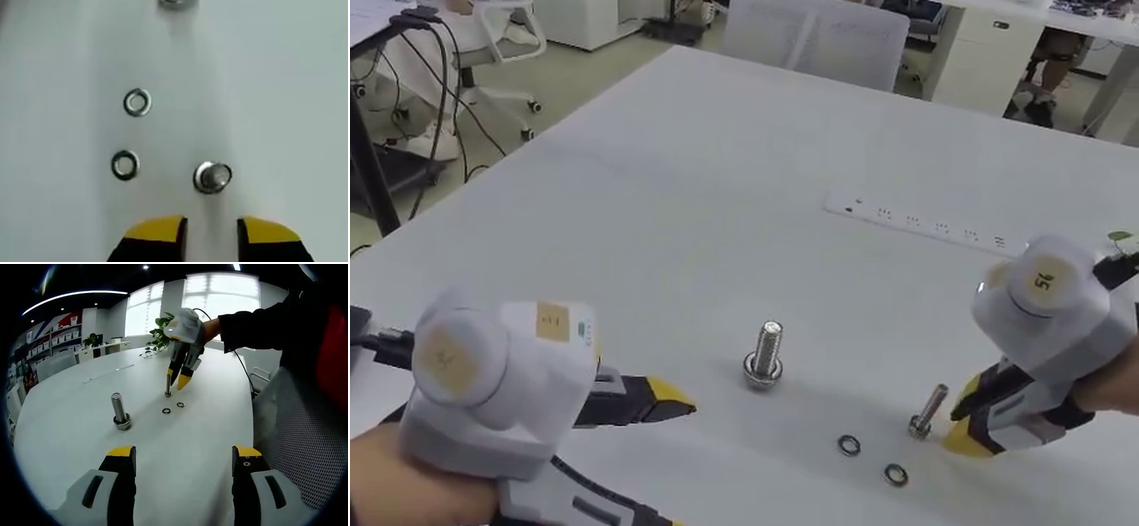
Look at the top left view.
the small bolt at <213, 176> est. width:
24 mm
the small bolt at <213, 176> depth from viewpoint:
146 mm
